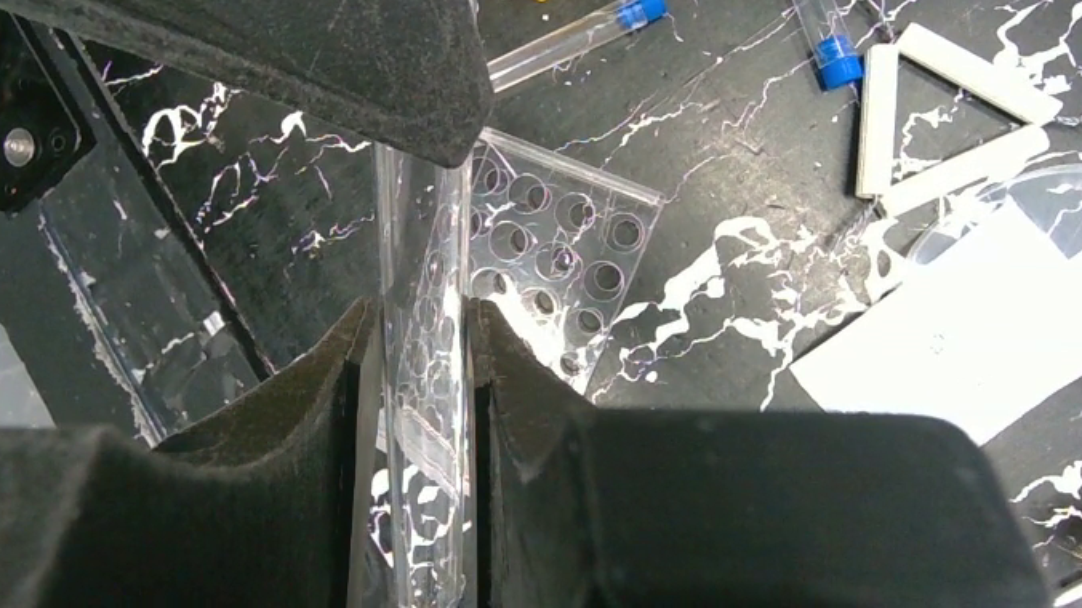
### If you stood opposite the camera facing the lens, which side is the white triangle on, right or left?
Left.

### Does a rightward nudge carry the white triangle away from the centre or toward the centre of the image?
Away from the centre.

